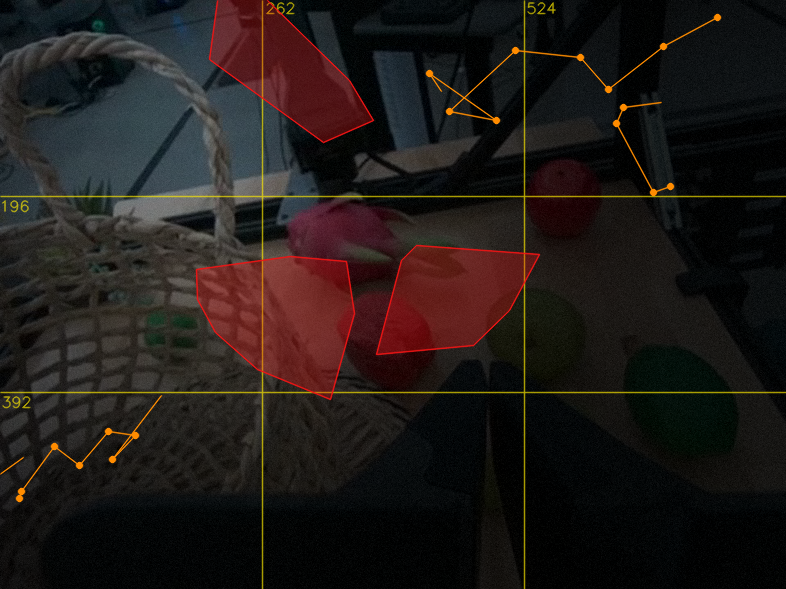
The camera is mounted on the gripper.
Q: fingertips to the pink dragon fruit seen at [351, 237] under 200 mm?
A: no
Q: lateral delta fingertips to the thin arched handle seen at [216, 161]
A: 128 mm left
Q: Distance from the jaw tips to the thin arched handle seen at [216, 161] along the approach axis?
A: ~194 mm
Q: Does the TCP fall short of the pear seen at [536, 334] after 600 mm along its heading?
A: no
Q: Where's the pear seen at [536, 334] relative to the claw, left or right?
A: right
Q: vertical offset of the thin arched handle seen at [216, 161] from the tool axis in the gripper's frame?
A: 29 mm up
